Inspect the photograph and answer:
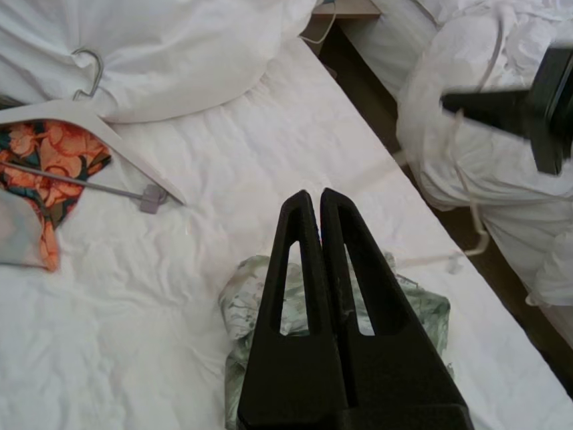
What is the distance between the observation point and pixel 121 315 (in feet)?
2.030

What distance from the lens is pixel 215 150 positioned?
2.875ft

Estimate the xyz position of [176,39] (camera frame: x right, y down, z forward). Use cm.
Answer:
(-20.0, -31.6, 78.3)

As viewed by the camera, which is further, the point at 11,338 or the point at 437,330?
the point at 437,330

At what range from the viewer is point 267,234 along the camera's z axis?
776mm

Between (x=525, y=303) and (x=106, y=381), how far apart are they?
4.632 ft

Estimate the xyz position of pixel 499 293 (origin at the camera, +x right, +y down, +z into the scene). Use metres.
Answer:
(0.765, 0.283, 1.572)

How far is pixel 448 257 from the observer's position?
85.0 centimetres

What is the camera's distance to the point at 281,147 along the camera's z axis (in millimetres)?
926

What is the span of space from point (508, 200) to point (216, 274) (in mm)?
921

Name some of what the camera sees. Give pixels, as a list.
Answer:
- white hanger [50, 114]

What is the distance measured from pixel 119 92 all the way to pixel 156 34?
12.3 cm

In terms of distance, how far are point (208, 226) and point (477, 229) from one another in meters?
1.188

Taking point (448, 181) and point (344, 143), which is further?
point (448, 181)

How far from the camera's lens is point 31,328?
57.4cm

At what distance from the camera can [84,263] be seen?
0.656m

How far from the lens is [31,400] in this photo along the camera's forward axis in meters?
0.520

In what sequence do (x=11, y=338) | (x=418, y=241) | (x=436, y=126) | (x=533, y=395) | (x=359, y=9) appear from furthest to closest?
(x=359, y=9) > (x=436, y=126) > (x=418, y=241) > (x=533, y=395) > (x=11, y=338)
